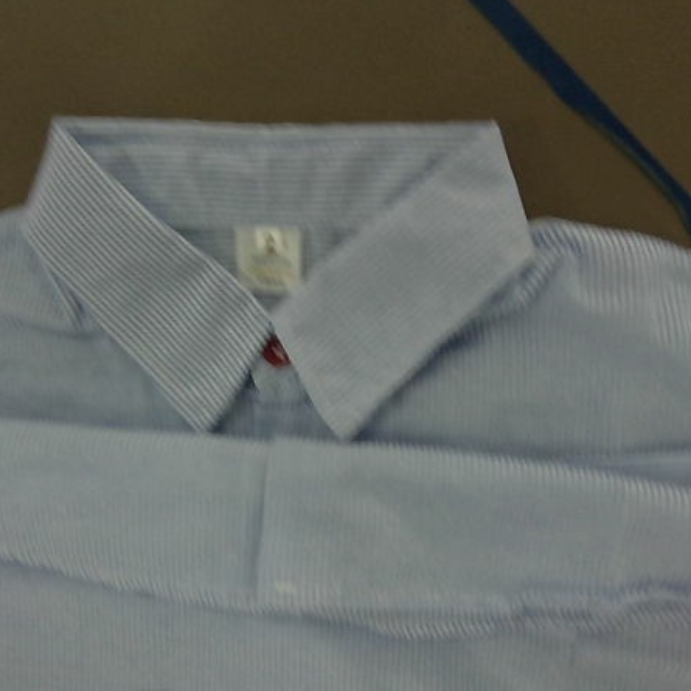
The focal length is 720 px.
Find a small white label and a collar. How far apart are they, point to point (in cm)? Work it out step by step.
Small white label: at (269, 249), depth ≈ 25.9 cm
Collar: at (421, 197), depth ≈ 24.5 cm
Gap across the image ≈ 5.5 cm
Depth gap = 25.9 − 24.5 = 1.4 cm
Straight-line distance = √(gap across the image² + depth gap²) = √(5.5² + 1.4²) = 5.7 cm
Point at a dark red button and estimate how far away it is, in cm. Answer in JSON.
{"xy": [275, 356], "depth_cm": 26.4}
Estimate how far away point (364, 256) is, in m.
0.25
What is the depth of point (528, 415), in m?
0.26
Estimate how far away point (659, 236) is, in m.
0.25
